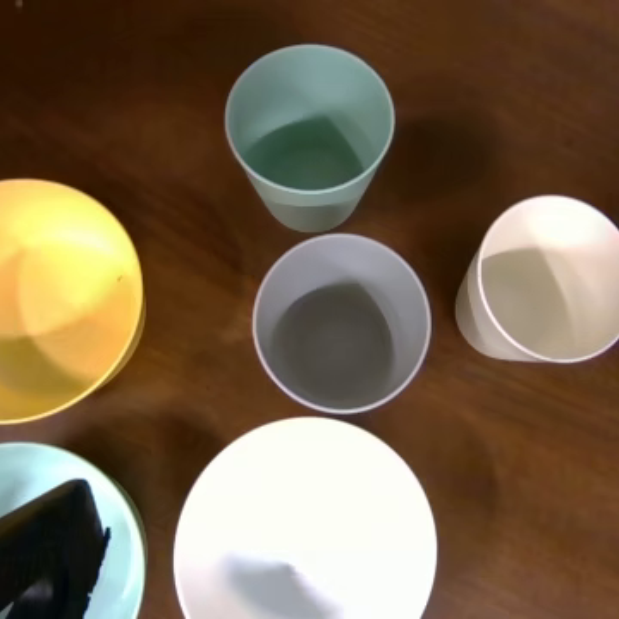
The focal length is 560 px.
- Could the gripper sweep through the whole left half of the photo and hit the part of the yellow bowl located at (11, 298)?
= yes
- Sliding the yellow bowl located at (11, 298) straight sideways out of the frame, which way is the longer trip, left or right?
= right
